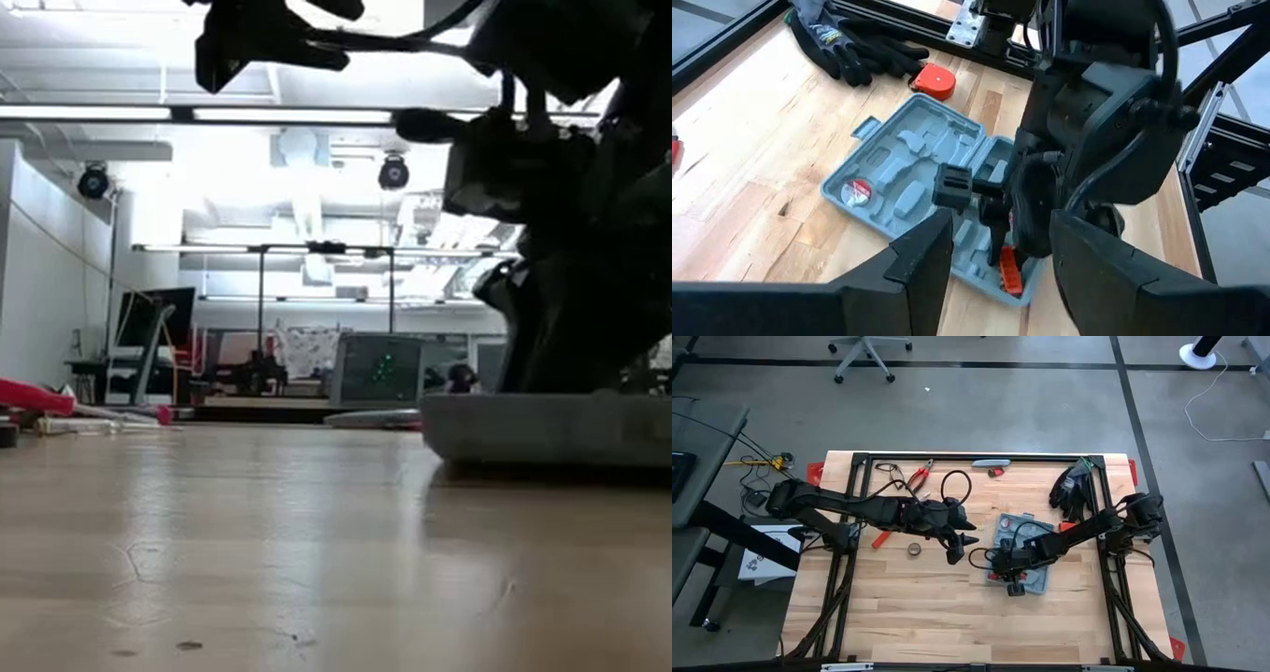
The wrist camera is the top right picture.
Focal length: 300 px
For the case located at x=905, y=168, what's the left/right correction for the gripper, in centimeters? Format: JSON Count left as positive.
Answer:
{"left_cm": 9.7}
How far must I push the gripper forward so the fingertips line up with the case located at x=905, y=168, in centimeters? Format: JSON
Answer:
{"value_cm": 26.7}
